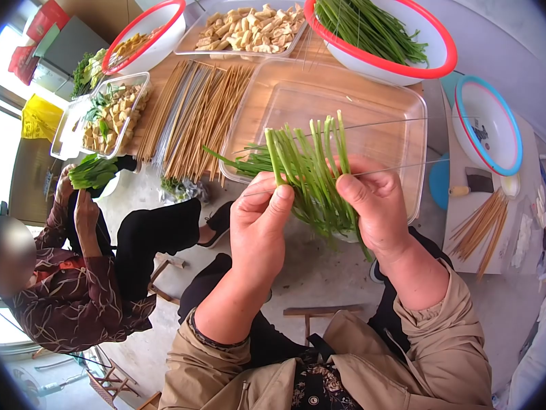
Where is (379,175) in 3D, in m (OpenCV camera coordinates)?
(0.110, -0.030, 0.195)

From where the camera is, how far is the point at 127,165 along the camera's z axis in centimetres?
79.0

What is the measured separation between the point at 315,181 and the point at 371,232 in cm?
7.9

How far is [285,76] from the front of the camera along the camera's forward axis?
0.418 m

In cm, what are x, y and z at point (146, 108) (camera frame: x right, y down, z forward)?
(-37.4, -27.6, 48.6)

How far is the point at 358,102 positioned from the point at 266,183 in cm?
31.8

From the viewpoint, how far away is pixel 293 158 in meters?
0.184

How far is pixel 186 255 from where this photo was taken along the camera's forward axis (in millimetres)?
928

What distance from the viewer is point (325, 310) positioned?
0.778 metres

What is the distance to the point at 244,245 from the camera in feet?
0.709

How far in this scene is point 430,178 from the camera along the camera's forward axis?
0.705 meters

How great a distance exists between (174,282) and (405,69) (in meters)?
1.153

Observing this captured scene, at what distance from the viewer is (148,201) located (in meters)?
1.005

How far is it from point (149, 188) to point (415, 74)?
1.200 metres

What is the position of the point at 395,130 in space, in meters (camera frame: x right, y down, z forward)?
(0.253, -0.152, 0.360)

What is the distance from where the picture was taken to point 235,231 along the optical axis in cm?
22.8
